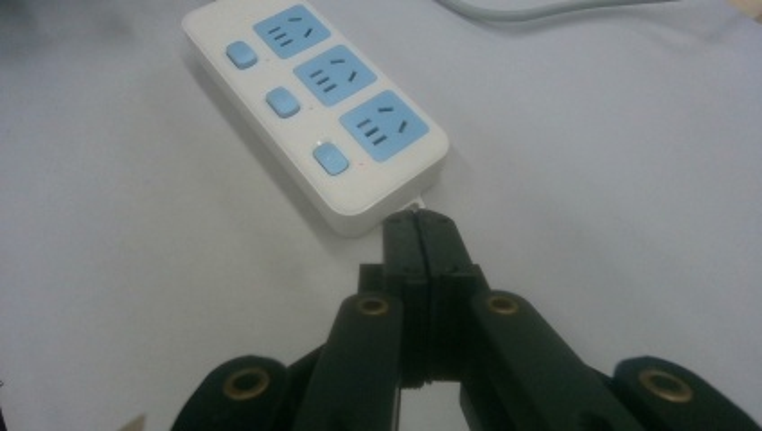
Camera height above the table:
188mm
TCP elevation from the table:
84mm
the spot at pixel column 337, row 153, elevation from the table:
29mm
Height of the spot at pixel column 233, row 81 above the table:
28mm
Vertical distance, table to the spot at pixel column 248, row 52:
32mm
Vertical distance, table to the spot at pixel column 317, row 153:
29mm
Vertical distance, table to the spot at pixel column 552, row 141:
0mm
